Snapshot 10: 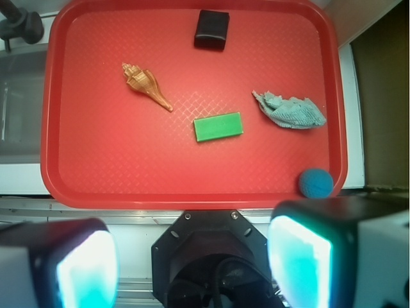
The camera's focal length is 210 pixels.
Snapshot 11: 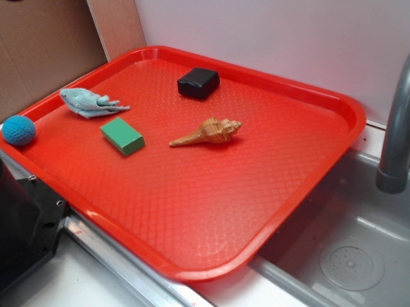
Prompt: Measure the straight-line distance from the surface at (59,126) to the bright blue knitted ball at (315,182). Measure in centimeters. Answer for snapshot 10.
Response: 35

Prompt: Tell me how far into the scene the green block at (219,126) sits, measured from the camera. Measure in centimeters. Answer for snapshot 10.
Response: 28

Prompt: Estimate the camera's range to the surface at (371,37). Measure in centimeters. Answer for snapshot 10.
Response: 28

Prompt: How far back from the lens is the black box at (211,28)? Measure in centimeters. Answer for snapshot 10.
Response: 28

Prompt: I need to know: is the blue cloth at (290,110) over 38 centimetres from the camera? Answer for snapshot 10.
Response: no

